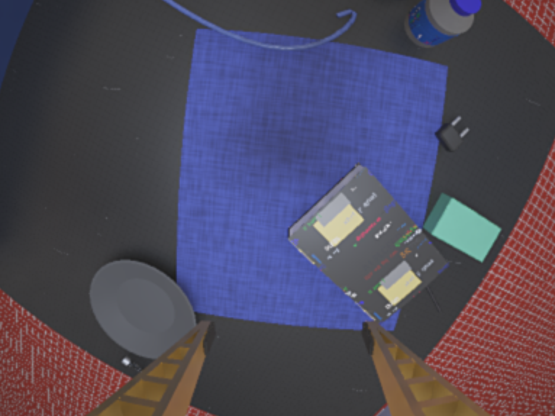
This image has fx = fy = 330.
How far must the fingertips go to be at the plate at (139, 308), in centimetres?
Approximately 38.3 cm.
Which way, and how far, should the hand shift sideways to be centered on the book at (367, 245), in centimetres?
Approximately 9.2 cm right.
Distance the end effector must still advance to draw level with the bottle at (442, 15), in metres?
0.167 m more.
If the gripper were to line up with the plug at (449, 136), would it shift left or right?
Confirmed: right.
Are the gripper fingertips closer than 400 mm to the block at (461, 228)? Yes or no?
yes
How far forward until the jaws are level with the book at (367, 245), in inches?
Close to 9.3 in.
